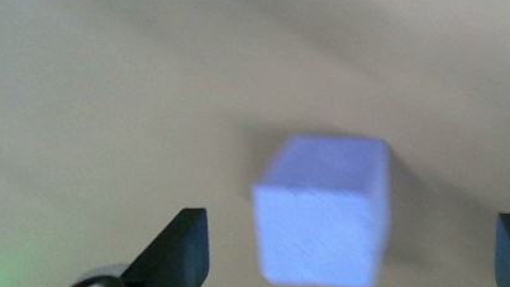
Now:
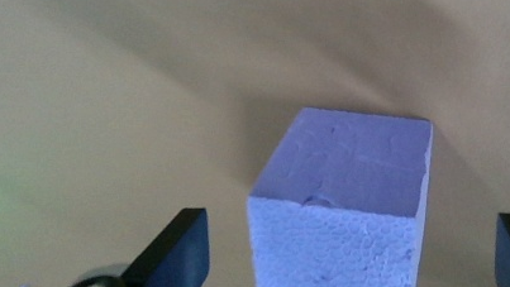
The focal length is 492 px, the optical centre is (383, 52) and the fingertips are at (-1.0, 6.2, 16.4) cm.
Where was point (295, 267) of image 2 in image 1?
[291, 242]
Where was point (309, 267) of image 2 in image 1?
[300, 241]
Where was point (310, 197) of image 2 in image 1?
[298, 189]
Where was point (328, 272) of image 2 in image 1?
[314, 244]
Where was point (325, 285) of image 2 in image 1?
[313, 255]
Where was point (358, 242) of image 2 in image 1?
[333, 219]
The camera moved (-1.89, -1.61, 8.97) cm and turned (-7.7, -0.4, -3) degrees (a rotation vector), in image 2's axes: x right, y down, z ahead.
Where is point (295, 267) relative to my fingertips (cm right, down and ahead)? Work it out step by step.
In image 1: (291, 242)
Lens distortion: small
Without the rotation = (291, 242) rotated by (7.7, 0.4, 3) degrees = (290, 165)
Parallax in y = 165 - 267 = -102 px
Pixels from centre = 165 - 52 = 113 px
Depth = (focal length × move down - pixels from centre × move ahead) / parallax = (492 × (-1.61) - 113 × 8.97) / (-102) = (-792.12 - 1013.61) / (-102) = -1805.73 / (-102) = 17.7 cm
Right of the camera = (x - centre x) × depth / focal length = (295 - 383) × 17.7 / 492 = -3.2 cm
Down from the camera = (y - centre y) × depth / focal length = (267 - 52) × 17.7 / 492 = 7.7 cm
From the fingertips = (right, down, depth) - fingertips = (-3.2, 7.7, 17.7) - (-1.0, 6.2, 16.4) = (-2.2, 1.5, 1.3) cm
If I closed now, would that point be between the fingertips? maybe
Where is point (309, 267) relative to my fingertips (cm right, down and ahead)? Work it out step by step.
In image 1: (300, 241)
Lens distortion: small
Without the rotation = (300, 241) rotated by (7.7, 0.4, 3) degrees = (299, 164)
Parallax in y = 164 - 267 = -103 px
Pixels from centre = 164 - 52 = 112 px
Depth = (focal length × move down - pixels from centre × move ahead) / parallax = (492 × (-1.61) - 112 × 8.97) / (-103) = (-792.12 - 1004.64) / (-103) = -1796.76 / (-103) = 17.4 cm
Right of the camera = (x - centre x) × depth / focal length = (309 - 383) × 17.4 / 492 = -2.6 cm
Down from the camera = (y - centre y) × depth / focal length = (267 - 52) × 17.4 / 492 = 7.6 cm
From the fingertips = (right, down, depth) - fingertips = (-2.6, 7.6, 17.4) - (-1.0, 6.2, 16.4) = (-1.6, 1.4, 1.0) cm
If I closed now, would that point be between the fingertips? maybe
